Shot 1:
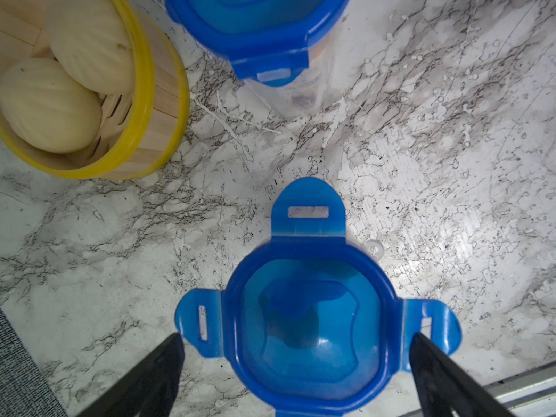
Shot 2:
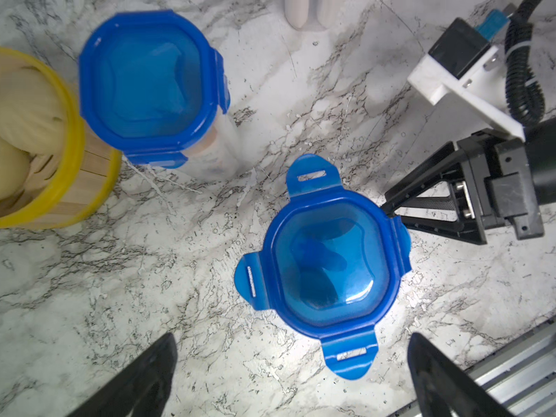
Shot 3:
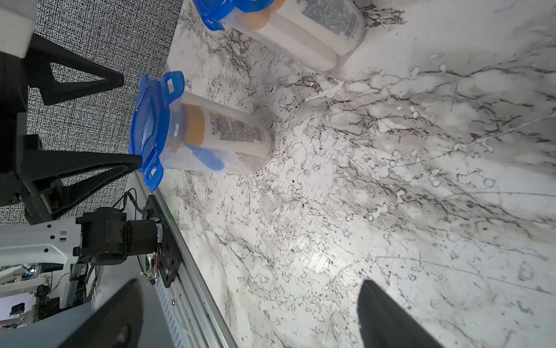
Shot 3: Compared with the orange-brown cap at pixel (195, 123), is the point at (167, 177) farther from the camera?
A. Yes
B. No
A.
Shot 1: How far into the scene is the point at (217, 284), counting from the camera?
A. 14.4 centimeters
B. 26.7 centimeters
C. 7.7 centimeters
B.
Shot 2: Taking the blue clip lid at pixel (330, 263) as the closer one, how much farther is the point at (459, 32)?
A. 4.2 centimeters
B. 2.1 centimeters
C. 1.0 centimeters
B.
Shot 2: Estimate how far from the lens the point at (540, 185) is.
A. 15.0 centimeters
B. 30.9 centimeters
A.
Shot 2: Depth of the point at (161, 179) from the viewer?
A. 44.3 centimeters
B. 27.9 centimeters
B.
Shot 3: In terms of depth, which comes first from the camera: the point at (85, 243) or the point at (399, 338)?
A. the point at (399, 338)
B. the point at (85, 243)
A.
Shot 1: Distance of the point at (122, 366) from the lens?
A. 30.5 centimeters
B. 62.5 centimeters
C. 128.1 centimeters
A.
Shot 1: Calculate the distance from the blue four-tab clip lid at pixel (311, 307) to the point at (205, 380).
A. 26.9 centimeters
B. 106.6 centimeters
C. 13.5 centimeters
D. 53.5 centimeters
A.
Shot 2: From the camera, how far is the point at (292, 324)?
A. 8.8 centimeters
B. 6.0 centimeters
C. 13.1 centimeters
C.
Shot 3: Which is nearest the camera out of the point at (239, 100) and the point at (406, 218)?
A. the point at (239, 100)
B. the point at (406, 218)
B.
